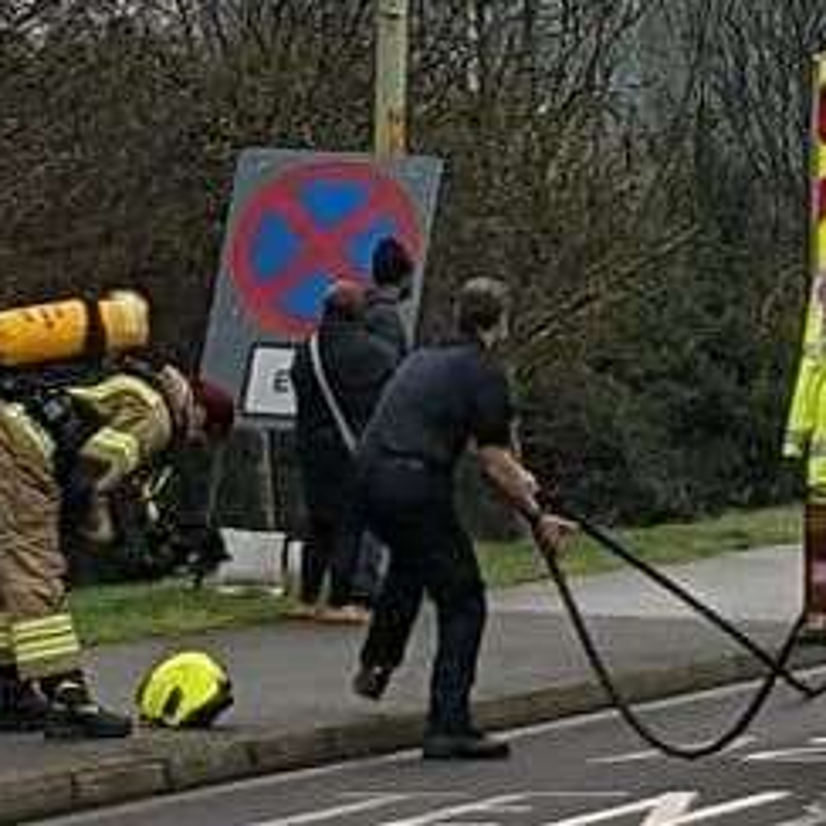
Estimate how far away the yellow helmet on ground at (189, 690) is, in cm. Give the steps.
Edge pixels: (135, 694), (233, 694)
Physical size ≈ 35.6 cm
Size in the image = 233 - 135 = 98 px
Focal length ≈ 4410 px
Distance = focal length * physical size / size in the image = 4410 * 35.6 / 98 = 1602.0 cm
